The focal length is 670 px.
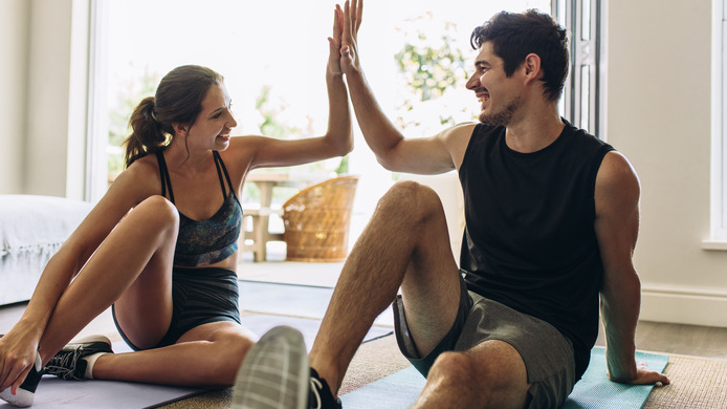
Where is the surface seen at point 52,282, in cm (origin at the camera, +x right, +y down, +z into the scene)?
(-69, 17, 149)

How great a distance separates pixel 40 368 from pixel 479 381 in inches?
37.6

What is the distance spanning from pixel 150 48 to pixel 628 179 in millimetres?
6294

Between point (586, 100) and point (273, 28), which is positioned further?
point (273, 28)

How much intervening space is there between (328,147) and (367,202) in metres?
4.77

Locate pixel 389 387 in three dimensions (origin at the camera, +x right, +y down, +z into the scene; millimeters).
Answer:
(68, 488, 1794)

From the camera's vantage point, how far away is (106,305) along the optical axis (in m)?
1.51

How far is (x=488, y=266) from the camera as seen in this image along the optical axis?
1.51 meters

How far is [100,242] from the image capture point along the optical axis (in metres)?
1.63

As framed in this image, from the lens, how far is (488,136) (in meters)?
1.60

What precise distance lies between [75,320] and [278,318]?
148 centimetres

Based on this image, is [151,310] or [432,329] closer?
[432,329]

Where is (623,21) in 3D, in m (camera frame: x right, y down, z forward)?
(1.20, -0.85, 3.15)

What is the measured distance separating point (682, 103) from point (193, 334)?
7.88 feet

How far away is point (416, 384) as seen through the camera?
71.7 inches

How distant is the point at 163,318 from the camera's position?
1.72 metres

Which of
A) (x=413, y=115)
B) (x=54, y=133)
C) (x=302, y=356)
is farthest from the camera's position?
(x=413, y=115)

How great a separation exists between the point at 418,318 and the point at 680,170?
2.14 m

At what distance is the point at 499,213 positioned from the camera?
1.47 m

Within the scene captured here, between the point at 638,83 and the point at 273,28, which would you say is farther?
the point at 273,28

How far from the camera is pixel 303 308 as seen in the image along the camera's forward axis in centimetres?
321

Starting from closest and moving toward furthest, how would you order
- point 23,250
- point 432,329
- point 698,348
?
point 432,329 → point 698,348 → point 23,250

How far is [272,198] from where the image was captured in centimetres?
610
